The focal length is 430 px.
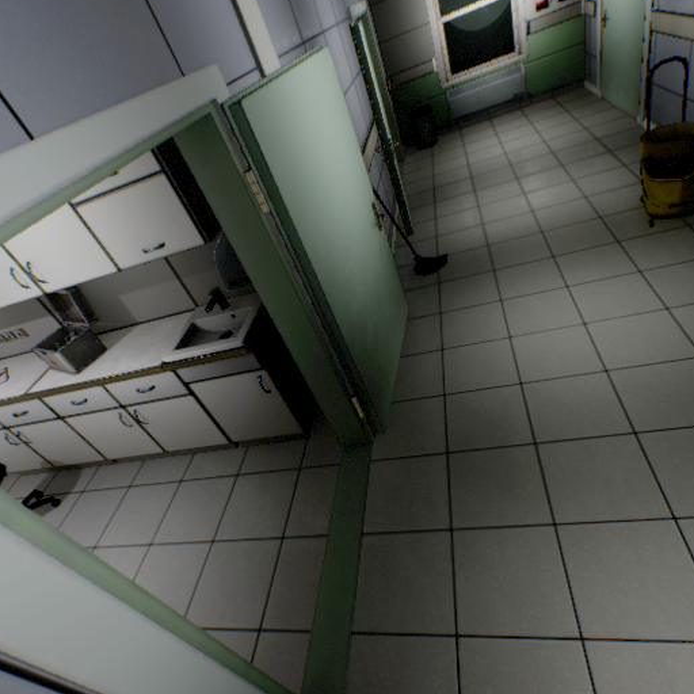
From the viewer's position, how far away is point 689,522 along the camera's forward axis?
1.90 metres

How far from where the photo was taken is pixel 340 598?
212 cm

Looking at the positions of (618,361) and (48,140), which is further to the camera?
(618,361)

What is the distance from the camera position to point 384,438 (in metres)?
2.88

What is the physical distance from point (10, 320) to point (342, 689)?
361 cm

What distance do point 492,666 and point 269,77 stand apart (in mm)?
2803

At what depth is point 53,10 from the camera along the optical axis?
1.10 meters

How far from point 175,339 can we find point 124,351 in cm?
50

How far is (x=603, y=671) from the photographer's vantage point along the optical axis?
1599 mm

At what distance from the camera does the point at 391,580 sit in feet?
7.00

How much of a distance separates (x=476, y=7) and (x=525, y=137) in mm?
2305

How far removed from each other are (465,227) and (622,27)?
10.7ft

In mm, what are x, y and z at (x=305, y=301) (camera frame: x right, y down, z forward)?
(-214, -228, 2252)

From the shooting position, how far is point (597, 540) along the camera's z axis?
1967 millimetres

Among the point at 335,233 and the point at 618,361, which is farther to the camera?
the point at 618,361

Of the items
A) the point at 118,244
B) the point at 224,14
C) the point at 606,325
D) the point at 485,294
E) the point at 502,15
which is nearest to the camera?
the point at 224,14

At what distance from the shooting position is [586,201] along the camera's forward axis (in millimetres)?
4411

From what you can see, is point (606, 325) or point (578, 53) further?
point (578, 53)

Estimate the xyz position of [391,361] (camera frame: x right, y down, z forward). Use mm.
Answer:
(326, 114, 3217)

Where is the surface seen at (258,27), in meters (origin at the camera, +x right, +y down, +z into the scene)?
(-0.45, -1.60, 2.28)

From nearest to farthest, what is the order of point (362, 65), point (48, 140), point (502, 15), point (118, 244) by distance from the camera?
point (48, 140), point (118, 244), point (362, 65), point (502, 15)

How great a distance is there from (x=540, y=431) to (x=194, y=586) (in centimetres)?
223

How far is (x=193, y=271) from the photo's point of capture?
2.98 metres
